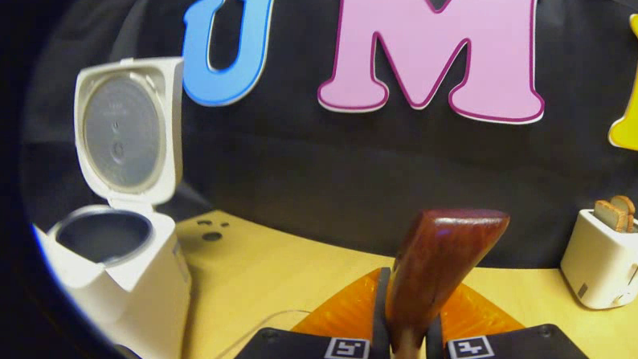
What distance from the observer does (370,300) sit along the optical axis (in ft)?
0.35

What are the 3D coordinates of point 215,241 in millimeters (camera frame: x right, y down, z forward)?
(-291, 187, 637)

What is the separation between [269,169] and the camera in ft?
1.75

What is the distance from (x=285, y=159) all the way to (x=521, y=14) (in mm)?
505

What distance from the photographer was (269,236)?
2.233ft

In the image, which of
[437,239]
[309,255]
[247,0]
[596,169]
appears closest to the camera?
[437,239]

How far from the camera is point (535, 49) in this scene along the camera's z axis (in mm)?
222

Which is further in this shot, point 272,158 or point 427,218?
point 272,158

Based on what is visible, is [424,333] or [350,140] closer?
[424,333]

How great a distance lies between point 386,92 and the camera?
1.191ft

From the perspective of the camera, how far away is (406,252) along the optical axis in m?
0.07

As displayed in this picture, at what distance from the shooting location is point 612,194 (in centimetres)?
24.0

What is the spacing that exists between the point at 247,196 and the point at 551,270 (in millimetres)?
748

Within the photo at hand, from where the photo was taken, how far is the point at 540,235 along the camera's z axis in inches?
13.98

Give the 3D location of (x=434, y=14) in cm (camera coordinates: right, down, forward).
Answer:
(14.8, -27.7, 27.2)

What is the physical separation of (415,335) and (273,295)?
0.43 metres

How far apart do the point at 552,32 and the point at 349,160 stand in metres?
0.43
